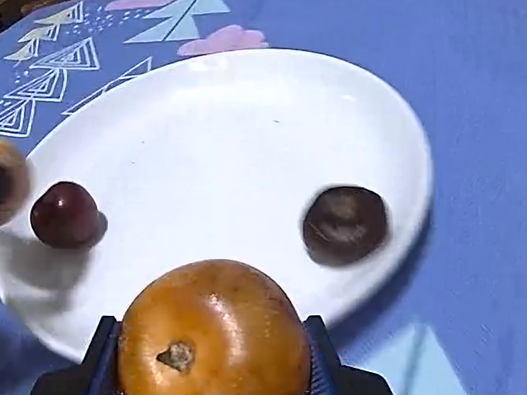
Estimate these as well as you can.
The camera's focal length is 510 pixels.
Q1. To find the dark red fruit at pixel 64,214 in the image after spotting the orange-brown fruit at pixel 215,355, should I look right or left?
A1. left

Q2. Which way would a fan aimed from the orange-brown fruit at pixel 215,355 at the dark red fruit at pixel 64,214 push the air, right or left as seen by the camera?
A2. left

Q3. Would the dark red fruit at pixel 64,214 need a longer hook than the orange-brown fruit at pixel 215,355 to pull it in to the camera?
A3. yes

